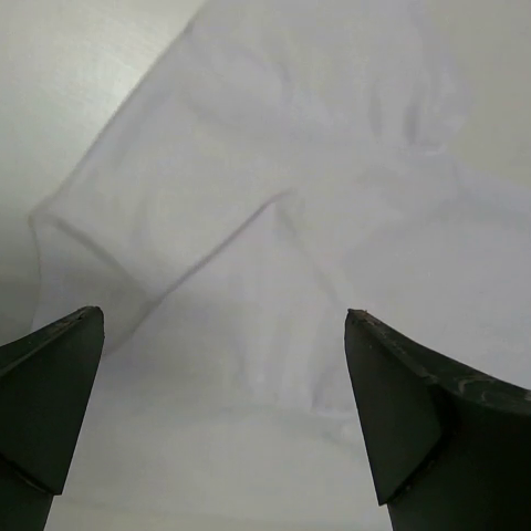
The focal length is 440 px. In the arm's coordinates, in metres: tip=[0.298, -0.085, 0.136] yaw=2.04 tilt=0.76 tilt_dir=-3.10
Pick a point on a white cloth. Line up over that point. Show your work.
White cloth: at (273, 187)
Spot straight below the gripper: (155, 258)
Gap right in the picture ≈ 0.076 m
Gap up in the picture ≈ 0.041 m
Picture right, in the arm's axes = (cos(yaw), sin(yaw)) = (cos(2.04), sin(2.04)) = (-0.452, 0.892)
Picture up, in the arm's axes = (-sin(yaw), cos(yaw)) = (-0.892, -0.452)
Move = gap right · picture right + gap up · picture up = 0.076 · (-0.452, 0.892) + 0.041 · (-0.892, -0.452) = (-0.071, 0.049) m
Goal = tip + move = (0.298, -0.085) + (-0.071, 0.049) = (0.227, -0.036) m
Distance to move = √((-0.071)² + 0.049²) = 0.086 m
Lined up before the move (within 0.02 m)? 0.086 ≥ 0.02, so no
